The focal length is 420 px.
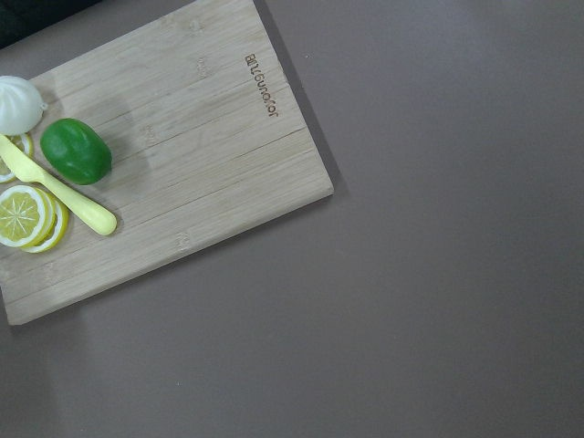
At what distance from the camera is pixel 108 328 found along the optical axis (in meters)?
0.399

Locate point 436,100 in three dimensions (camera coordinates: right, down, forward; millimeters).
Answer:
(133, -111, 391)

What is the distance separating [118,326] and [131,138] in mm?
180

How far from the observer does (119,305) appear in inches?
15.81

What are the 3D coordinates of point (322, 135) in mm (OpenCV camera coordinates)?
(28, -81, 402)

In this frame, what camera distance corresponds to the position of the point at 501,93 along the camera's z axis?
0.384 meters

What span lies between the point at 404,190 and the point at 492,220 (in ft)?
0.256

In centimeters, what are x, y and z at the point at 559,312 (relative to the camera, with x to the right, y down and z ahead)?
(21.8, 7.4, 34.5)

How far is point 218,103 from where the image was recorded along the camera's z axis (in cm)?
40.5

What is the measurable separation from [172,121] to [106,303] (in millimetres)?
185

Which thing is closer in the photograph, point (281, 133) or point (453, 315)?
point (453, 315)

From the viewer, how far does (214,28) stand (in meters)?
0.421

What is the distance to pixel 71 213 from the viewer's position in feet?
1.334

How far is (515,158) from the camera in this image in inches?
14.66

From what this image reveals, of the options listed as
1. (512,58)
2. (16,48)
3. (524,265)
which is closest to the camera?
(524,265)

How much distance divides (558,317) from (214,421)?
30.2cm

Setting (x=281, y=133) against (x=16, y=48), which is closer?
(x=281, y=133)

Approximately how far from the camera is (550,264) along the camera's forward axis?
0.353m

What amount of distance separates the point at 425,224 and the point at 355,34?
0.199 metres

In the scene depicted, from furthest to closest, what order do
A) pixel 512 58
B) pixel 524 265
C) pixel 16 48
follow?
pixel 16 48, pixel 512 58, pixel 524 265

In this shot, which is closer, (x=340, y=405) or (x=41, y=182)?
(x=340, y=405)

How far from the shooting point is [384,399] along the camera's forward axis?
1.158 ft
